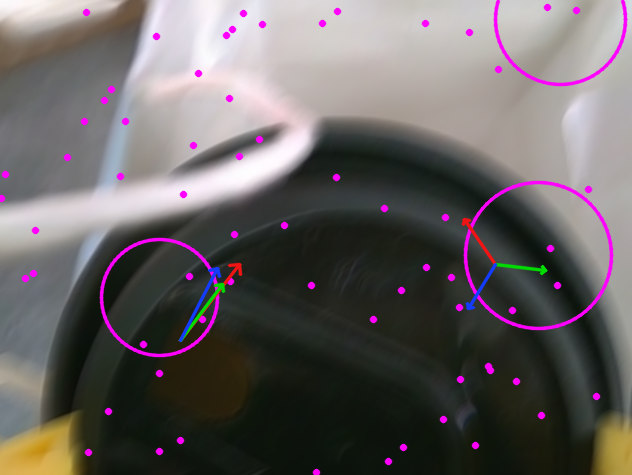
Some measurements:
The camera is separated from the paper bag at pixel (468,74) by 0.195 m.
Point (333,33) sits 0.190 m from the camera.
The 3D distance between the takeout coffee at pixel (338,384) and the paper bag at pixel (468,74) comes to 0.139 m.
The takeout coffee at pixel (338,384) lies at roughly 0.083 m from the camera.
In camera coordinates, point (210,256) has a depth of 0.080 m.
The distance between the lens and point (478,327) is 0.082 m.
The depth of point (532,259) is 0.088 m.
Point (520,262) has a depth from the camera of 0.079 m.
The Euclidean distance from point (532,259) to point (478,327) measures 0.014 m.
